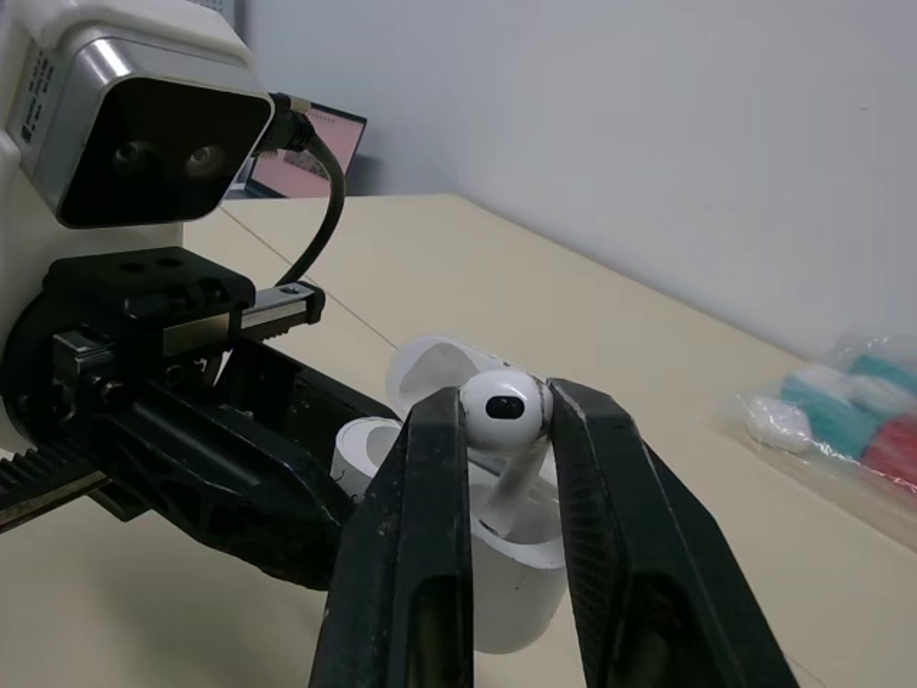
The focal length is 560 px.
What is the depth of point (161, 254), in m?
0.143
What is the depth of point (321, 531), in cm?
9.5
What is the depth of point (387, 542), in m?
0.062
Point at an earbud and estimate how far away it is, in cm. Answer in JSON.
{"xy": [507, 404], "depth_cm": 9.4}
